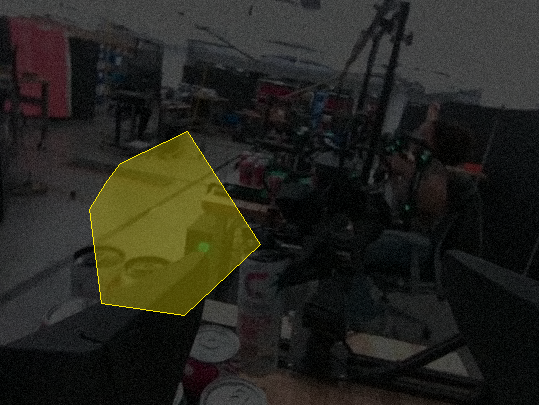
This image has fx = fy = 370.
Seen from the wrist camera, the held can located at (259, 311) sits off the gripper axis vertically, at 212 mm down.
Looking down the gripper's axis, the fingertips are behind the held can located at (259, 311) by 270 mm.
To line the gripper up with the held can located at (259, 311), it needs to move 54 mm to the left.
